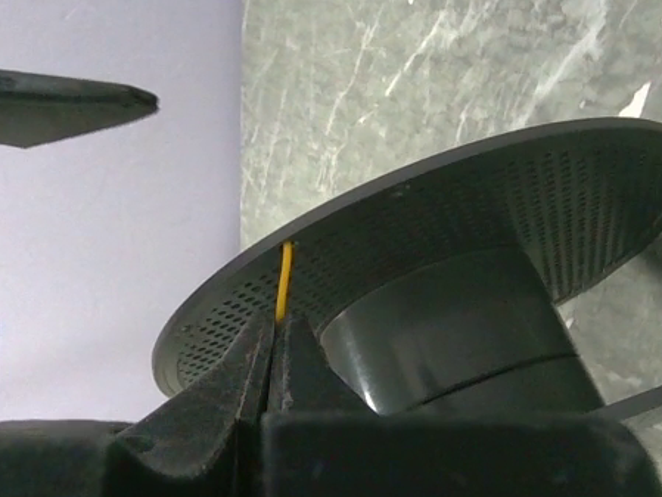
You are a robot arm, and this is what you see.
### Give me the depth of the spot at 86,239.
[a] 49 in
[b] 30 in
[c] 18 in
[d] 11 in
b

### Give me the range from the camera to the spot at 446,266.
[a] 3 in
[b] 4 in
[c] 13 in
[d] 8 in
d

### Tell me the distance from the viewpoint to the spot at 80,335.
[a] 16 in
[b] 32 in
b

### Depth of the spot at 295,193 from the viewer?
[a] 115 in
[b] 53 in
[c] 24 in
c

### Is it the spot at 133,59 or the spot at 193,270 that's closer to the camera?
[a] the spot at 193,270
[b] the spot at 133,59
b

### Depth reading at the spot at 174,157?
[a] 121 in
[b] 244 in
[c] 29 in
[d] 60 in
c

